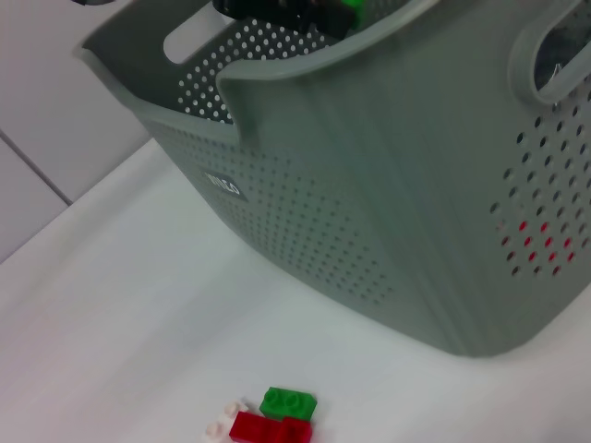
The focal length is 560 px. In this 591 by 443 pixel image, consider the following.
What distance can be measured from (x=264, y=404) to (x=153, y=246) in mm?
271

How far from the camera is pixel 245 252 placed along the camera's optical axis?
1.567 ft

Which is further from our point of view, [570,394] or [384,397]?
[384,397]

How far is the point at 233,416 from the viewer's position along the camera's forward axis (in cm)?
34.4

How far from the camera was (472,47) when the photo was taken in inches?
7.43

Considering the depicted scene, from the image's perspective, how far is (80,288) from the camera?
0.57m

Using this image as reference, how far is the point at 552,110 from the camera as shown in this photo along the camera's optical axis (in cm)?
22.4

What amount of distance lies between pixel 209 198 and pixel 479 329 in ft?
0.83

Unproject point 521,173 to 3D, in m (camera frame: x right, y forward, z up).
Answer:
(0.090, 0.230, 0.021)

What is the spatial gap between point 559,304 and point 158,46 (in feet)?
1.20

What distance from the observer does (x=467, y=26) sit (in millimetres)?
183

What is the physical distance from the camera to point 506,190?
0.755 feet

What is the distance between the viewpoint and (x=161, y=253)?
545 mm

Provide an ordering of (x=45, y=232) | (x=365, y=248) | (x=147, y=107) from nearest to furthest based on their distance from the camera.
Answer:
(x=365, y=248) → (x=147, y=107) → (x=45, y=232)

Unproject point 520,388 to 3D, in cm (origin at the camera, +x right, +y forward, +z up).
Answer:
(11.0, 28.3, -8.2)

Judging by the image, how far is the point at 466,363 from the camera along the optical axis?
306 millimetres

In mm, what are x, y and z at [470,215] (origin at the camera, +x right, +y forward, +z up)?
(68, 226, 3)

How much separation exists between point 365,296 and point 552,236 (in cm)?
10.2

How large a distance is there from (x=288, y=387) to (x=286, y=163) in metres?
0.17

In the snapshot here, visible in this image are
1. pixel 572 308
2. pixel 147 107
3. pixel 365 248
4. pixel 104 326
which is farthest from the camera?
pixel 104 326

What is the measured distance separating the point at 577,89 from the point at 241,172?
166mm

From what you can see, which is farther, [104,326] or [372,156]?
[104,326]

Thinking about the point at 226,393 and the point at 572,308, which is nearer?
the point at 572,308
